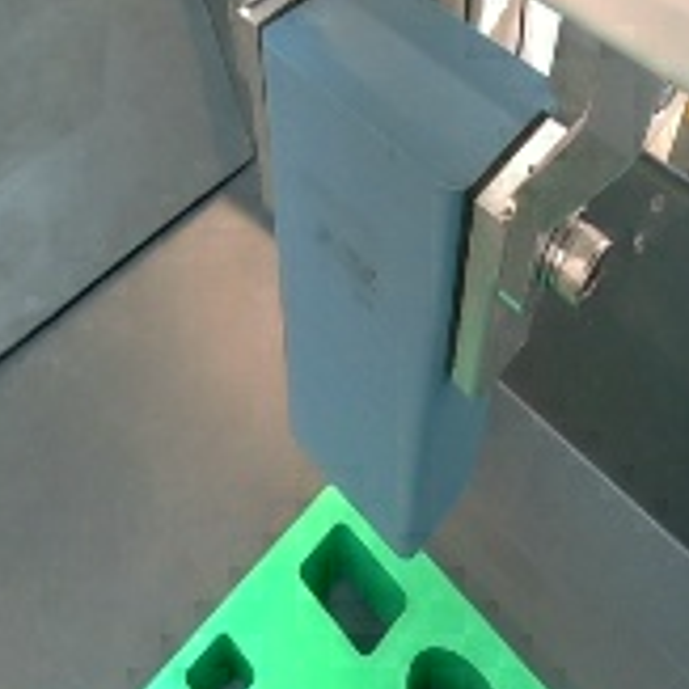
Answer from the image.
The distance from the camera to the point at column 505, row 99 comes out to 11.7 cm.
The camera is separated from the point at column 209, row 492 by 43.0 cm.
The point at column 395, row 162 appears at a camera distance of 11.5 cm.
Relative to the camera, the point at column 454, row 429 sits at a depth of 15.8 cm.
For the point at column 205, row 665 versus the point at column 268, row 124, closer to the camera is the point at column 268, row 124.
